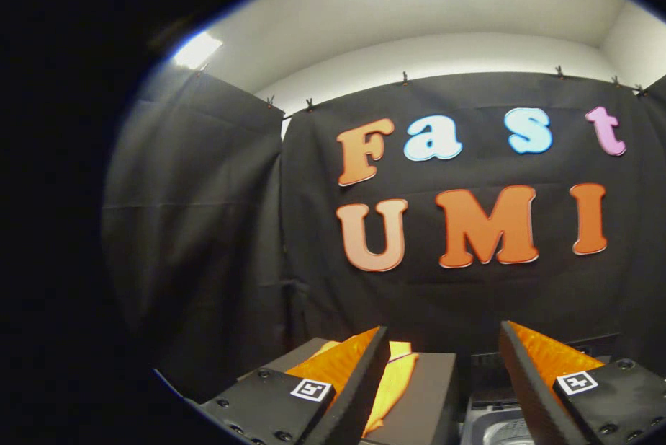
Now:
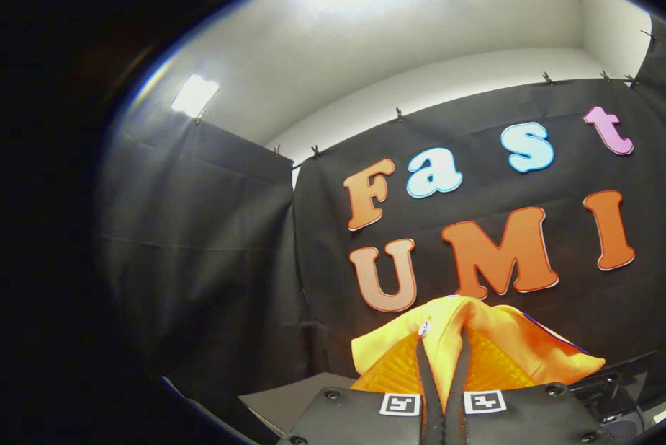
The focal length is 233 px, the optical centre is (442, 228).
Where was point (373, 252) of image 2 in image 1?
[363, 209]
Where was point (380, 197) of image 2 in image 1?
[375, 155]
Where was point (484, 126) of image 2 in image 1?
[490, 104]
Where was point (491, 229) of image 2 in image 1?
[483, 200]
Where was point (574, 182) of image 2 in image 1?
[565, 170]
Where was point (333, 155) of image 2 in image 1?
[328, 109]
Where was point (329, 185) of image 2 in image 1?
[321, 138]
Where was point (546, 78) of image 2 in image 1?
[558, 71]
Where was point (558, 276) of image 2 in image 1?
[538, 253]
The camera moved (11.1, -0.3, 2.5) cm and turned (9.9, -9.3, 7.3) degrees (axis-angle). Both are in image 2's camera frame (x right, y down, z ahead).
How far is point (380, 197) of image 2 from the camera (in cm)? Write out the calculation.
Match in image 1: (375, 155)
Lens distortion: too large to triangulate
Estimated depth: about 98.4 cm
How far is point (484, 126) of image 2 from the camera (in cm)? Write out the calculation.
Match in image 1: (490, 104)
Lens distortion: too large to triangulate
Estimated depth: about 93.9 cm
